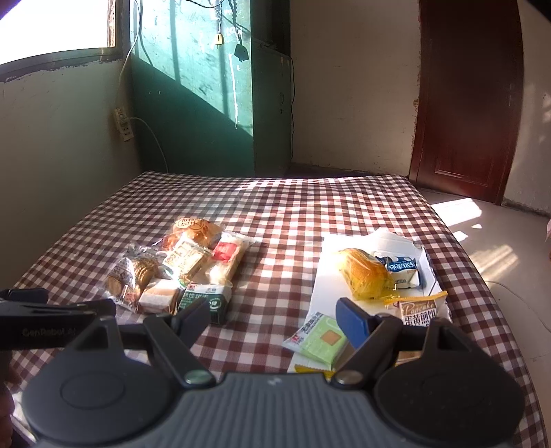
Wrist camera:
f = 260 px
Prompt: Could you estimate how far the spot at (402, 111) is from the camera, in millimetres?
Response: 1377 mm.

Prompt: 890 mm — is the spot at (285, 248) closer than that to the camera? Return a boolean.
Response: True

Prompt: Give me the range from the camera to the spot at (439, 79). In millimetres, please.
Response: 1163 mm.

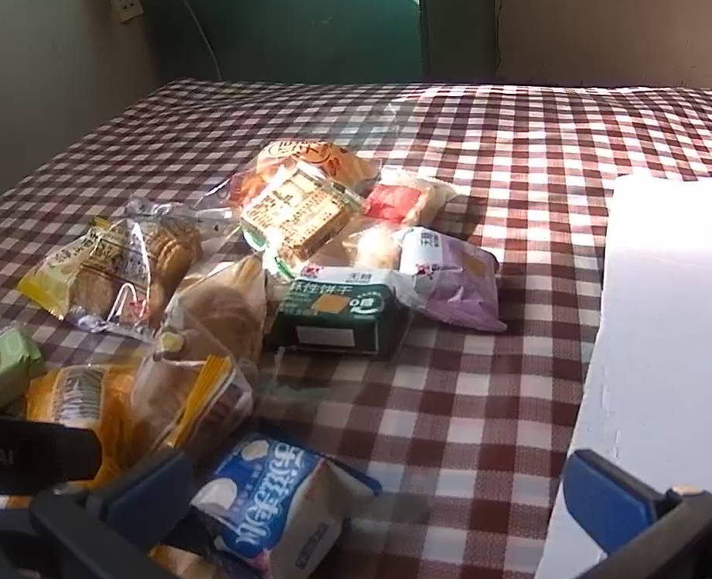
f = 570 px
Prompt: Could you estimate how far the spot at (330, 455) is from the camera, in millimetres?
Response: 233 mm.

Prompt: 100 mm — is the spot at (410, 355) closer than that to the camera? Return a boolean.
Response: False

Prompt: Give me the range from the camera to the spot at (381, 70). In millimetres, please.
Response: 974 mm.

